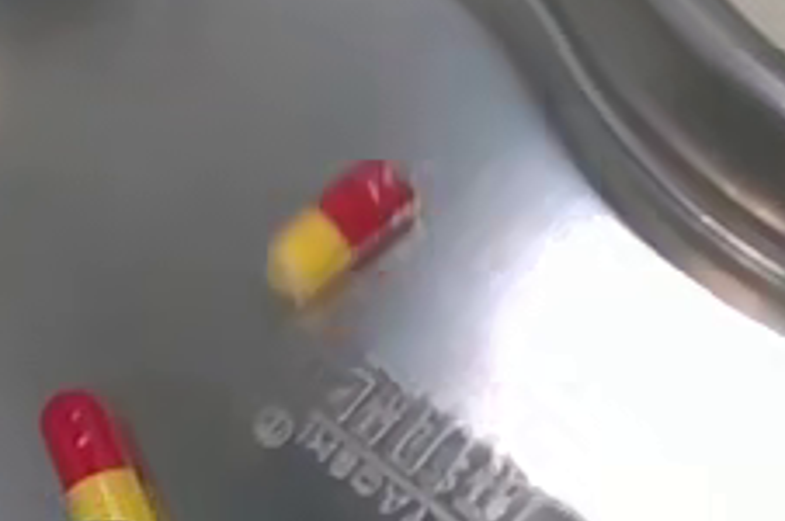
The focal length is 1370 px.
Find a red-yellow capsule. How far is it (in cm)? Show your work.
Pixel: (369, 203)
Edges: (275, 284), (403, 177)
Size in pixels = sqrt((403 - 275)**2 + (284 - 177)**2) = 167 px
Physical size ~ 1.9 cm
Depth = focal length * physical size / size in pixels = 1370 * 1.9 / 167 = 15.6 cm
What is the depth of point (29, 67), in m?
0.160
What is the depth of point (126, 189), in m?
0.157
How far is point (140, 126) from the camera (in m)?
0.158
